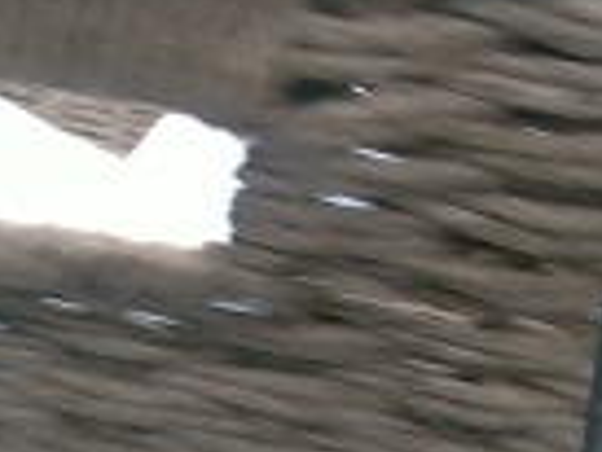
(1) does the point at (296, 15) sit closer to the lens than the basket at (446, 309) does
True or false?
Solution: True.
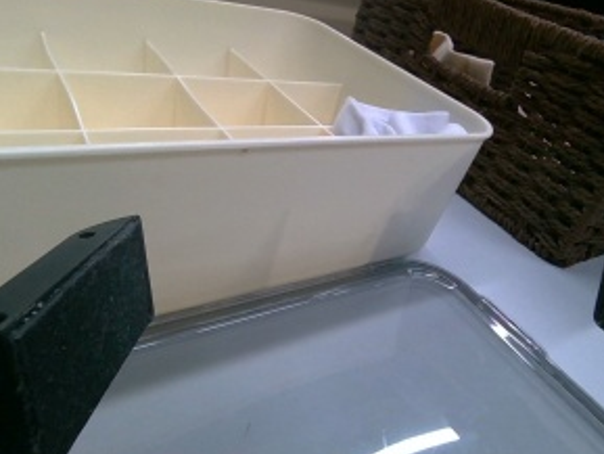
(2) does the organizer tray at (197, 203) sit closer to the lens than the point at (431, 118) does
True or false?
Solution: True.
